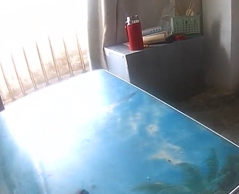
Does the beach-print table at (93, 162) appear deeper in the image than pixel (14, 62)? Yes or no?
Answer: no
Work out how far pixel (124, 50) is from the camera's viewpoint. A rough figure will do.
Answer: approx. 1184 mm
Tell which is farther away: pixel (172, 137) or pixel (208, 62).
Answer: pixel (208, 62)
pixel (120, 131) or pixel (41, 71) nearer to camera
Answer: pixel (120, 131)
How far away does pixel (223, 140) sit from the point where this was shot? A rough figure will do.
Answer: approx. 271 mm
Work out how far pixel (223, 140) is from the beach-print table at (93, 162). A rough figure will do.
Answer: approx. 194 mm
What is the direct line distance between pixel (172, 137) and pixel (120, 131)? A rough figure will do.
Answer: approx. 88 mm
